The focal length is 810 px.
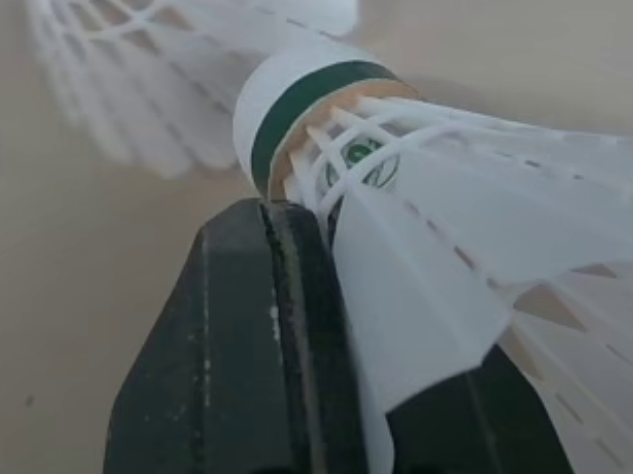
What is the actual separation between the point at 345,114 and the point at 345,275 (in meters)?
0.03

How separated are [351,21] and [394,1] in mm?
13

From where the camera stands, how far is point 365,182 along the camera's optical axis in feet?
0.29

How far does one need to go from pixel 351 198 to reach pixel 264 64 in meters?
0.05

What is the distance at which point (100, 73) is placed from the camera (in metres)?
0.14

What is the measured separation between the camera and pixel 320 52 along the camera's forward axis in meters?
0.12

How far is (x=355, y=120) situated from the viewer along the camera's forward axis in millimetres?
98

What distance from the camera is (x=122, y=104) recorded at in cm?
13.4

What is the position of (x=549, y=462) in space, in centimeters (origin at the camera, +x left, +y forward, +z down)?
(-1.8, 6.6, 1.7)

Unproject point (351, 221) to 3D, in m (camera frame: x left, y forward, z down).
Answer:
(-0.003, 0.083, -0.002)

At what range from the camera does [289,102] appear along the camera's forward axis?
0.361 ft

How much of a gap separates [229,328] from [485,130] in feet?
0.13

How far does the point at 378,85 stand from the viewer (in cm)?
10.6

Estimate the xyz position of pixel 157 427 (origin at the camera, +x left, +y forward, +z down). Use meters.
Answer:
(0.012, 0.062, 0.014)

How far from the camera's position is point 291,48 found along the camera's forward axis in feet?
0.42

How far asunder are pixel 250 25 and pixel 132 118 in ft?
0.09

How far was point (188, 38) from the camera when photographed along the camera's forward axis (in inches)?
5.48
